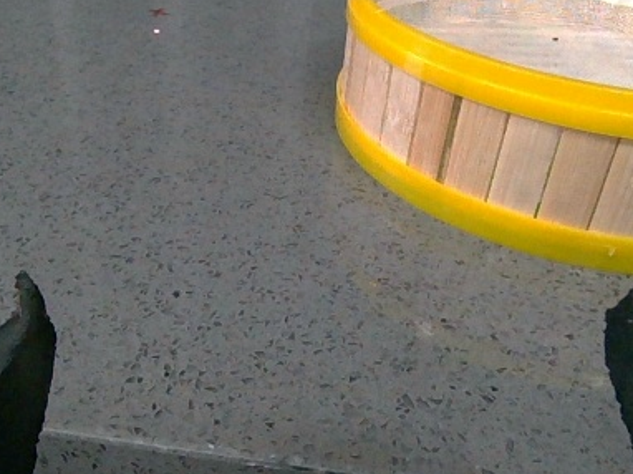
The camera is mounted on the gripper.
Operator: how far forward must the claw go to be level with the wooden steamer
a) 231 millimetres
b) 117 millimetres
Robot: b)
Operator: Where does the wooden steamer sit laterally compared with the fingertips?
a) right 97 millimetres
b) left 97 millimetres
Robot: a)
